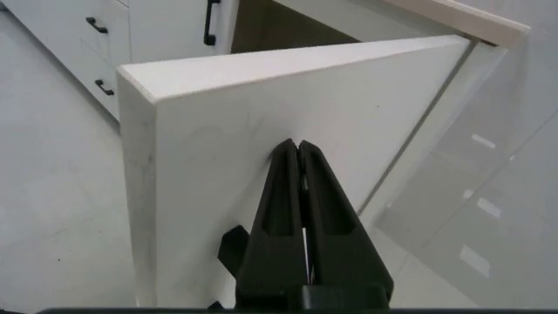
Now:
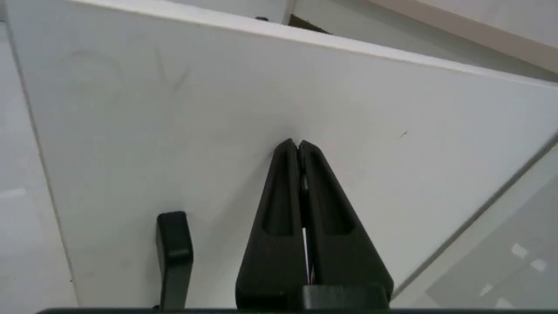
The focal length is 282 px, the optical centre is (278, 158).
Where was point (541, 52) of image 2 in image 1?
[442, 14]
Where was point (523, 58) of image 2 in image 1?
[431, 19]
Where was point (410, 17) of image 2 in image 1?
out of view
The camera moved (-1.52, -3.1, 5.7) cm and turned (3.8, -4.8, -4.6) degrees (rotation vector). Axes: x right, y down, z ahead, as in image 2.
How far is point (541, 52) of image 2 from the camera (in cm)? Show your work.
Same point in image 1: (442, 14)
Lens distortion: small
With the camera's turn undone = (442, 14) rotated by (-3.8, 4.8, 4.6) degrees = (480, 44)
Disparity in x = 480 - 541 = -61 px
Pixels from centre = 480 - 278 = 202 px
Depth = (focal length × move right - pixels from centre × move ahead) / disparity = (282 × (-1.52) - 202 × 5.7) / (-61) = (-428.64 - 1151.4) / (-61) = -1580.04 / (-61) = 25.9 cm
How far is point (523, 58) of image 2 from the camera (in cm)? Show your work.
Same point in image 1: (431, 19)
Lens distortion: small
With the camera's turn undone = (431, 19) rotated by (-3.8, 4.8, 4.6) degrees = (468, 49)
Disparity in x = 468 - 523 = -55 px
Pixels from centre = 468 - 278 = 190 px
Depth = (focal length × move right - pixels from centre × move ahead) / disparity = (282 × (-1.52) - 190 × 5.7) / (-55) = (-428.64 - 1083) / (-55) = -1511.64 / (-55) = 27.5 cm
